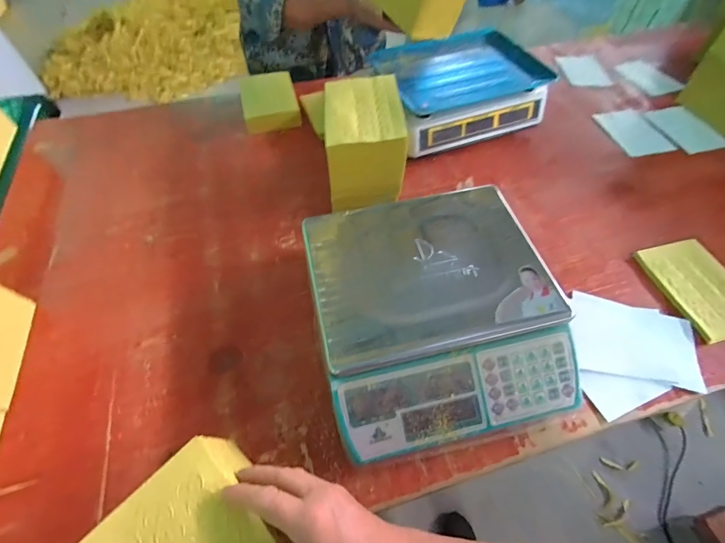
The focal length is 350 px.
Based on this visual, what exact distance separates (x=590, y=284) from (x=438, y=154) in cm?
36.7

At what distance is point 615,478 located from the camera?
45.84 inches

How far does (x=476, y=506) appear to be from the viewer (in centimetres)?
114.9

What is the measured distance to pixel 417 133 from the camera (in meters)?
0.655

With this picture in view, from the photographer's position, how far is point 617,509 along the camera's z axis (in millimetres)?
1121

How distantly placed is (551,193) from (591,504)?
1.093 m

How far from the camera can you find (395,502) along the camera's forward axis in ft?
1.304

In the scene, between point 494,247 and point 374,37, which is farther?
point 374,37

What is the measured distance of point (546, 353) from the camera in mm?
420

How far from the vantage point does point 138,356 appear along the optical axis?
1.618ft

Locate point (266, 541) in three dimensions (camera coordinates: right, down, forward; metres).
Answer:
(-0.082, 0.231, 0.300)

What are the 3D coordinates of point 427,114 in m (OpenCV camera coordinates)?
(0.122, -0.294, 0.657)

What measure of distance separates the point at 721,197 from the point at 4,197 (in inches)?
52.44

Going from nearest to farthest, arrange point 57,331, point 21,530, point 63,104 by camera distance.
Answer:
point 21,530 < point 57,331 < point 63,104

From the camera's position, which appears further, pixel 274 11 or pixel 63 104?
pixel 63 104

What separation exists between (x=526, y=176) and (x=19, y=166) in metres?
1.007

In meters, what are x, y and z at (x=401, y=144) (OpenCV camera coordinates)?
(0.058, -0.186, 0.511)

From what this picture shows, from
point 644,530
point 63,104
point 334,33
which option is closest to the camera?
point 334,33

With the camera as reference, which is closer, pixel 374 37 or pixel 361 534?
pixel 361 534

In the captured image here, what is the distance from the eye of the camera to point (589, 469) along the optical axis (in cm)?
118.0

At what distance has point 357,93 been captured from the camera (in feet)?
1.832

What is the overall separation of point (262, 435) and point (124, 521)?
0.160m

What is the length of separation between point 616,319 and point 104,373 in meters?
0.737
